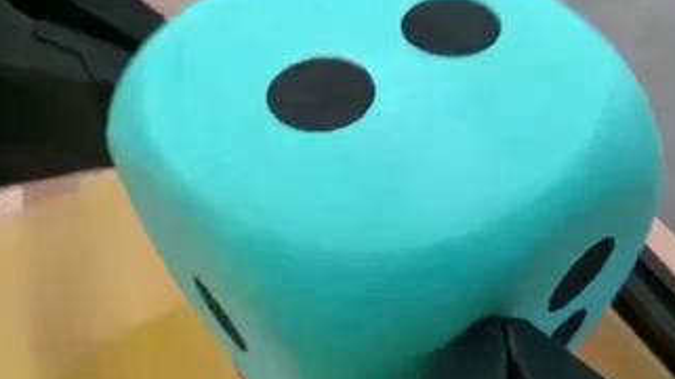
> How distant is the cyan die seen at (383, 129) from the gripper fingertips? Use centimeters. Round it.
4
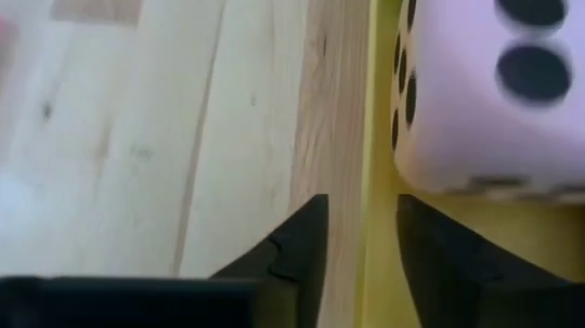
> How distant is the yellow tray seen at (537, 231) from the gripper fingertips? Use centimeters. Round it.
9
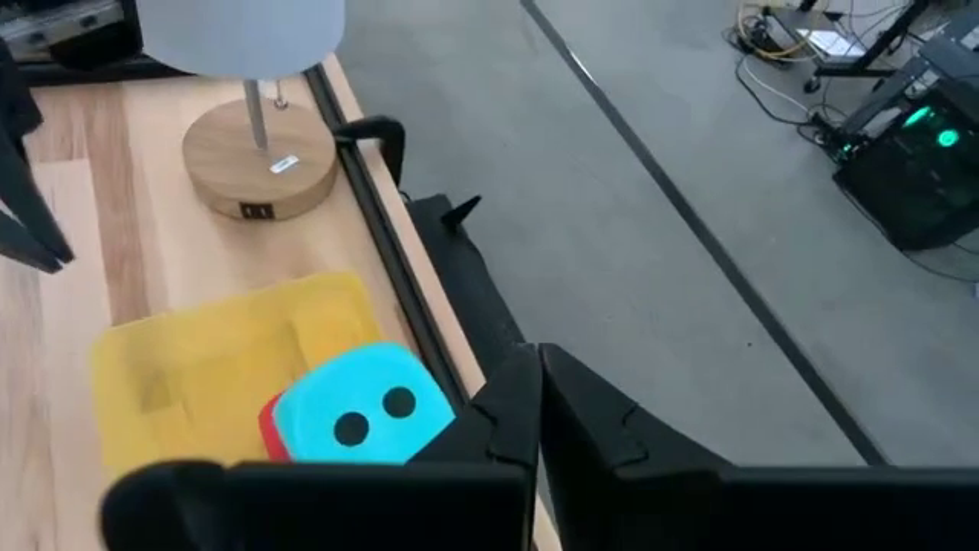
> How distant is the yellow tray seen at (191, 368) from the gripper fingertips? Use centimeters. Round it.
39
